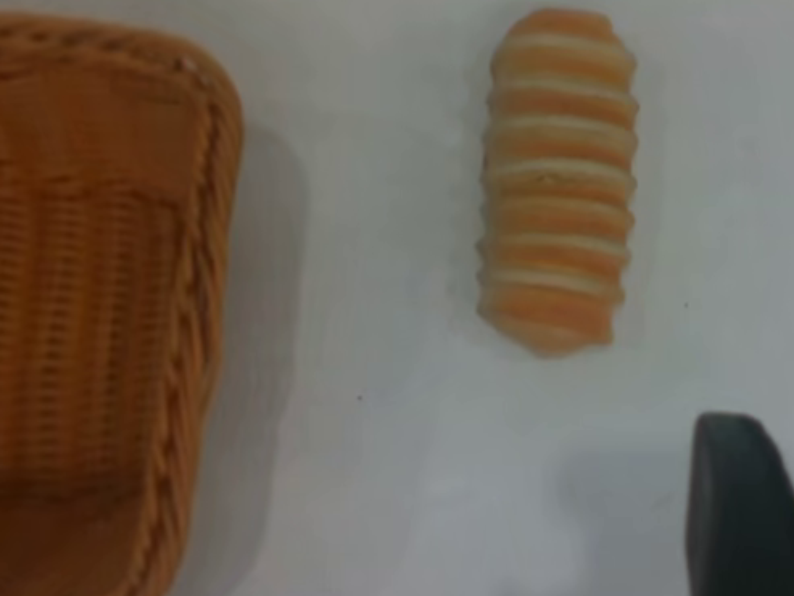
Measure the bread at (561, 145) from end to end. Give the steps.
Physical span ≈ 14.8 cm
Edges: (552, 354), (567, 9)
Span in pixels = √((567 − 552)² + (354 − 9)²) = 345 px
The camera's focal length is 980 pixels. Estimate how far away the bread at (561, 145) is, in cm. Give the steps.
Depth = focal length × physical span / span in pixels = 980 × 14.8 / 345 = 42.0 cm
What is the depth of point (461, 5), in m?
0.458
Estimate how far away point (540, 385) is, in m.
0.410
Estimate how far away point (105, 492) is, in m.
0.374
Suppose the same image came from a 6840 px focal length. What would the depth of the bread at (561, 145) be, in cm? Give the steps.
Depth = focal length × physical span / span in pixels = 6840 × 14.8 / 345 = 293.4 cm
